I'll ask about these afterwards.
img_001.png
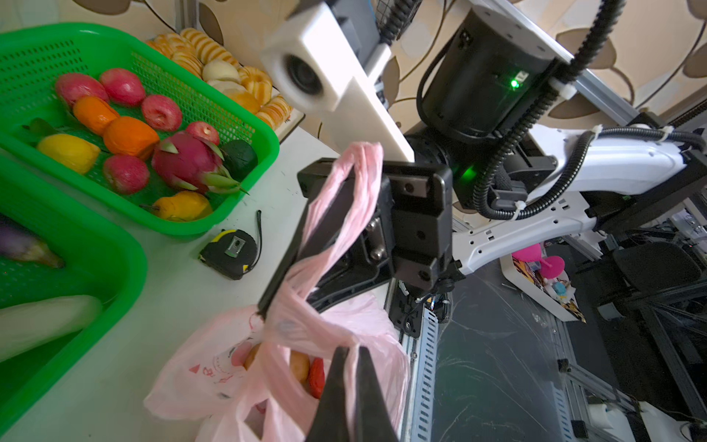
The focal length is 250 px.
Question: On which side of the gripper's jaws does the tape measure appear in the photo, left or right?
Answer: left

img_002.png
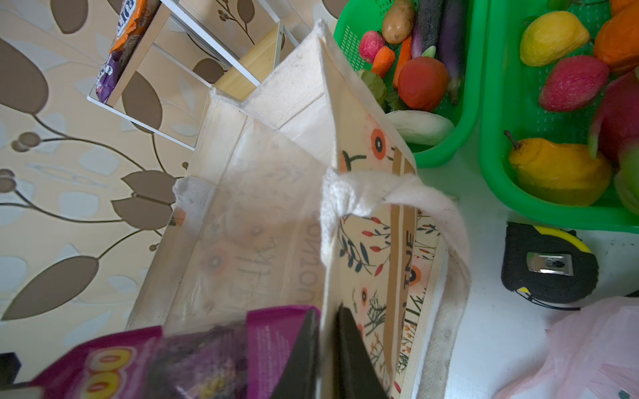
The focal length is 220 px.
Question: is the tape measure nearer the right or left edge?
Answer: right

